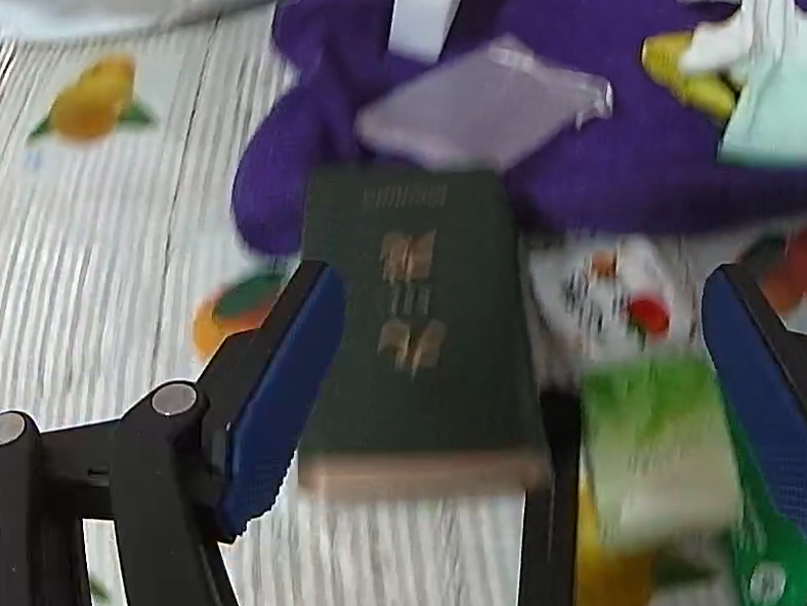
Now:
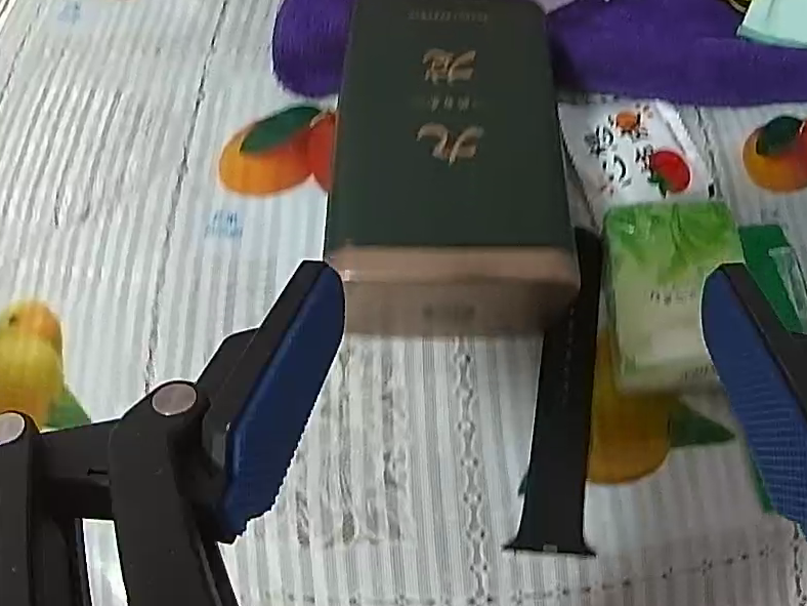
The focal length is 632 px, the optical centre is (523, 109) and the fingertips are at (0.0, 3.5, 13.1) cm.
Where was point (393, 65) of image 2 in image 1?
[349, 257]
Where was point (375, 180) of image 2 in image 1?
[341, 382]
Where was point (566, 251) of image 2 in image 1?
[535, 447]
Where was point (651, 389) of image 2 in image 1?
[633, 552]
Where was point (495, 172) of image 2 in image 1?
[459, 374]
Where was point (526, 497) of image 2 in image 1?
out of view
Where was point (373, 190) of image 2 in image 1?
[340, 392]
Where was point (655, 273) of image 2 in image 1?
[633, 436]
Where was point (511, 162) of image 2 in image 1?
[474, 363]
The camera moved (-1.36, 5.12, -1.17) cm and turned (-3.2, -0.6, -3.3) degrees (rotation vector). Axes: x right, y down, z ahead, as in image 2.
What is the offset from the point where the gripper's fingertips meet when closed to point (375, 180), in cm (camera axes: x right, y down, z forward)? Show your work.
In image 1: (341, 382)
Lens distortion: too large to triangulate
Depth ≈ 19.3 cm
Right of the camera = (x - centre x) · depth / focal length = (375 - 523) · 19.3 / 632 = -4.5 cm
Down from the camera = (y - centre y) · depth / focal length = (180 - 109) · 19.3 / 632 = 2.2 cm
Offset = (right, down, depth) - fingertips = (-4.5, 2.2, 19.3) - (0.0, 3.5, 13.1) = (-4.5, -1.3, 6.2) cm
Between the fingers? no
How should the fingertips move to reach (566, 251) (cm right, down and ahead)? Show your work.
In image 1: (535, 447)
Lens distortion: too large to triangulate
Depth ≈ 19.0 cm
Right of the camera = (x - centre x) · depth / focal length = (566 - 523) · 19.0 / 632 = 1.3 cm
Down from the camera = (y - centre y) · depth / focal length = (251 - 109) · 19.0 / 632 = 4.3 cm
Offset = (right, down, depth) - fingertips = (1.3, 4.3, 19.0) - (0.0, 3.5, 13.1) = (1.3, 0.8, 5.9) cm
Between the fingers? no
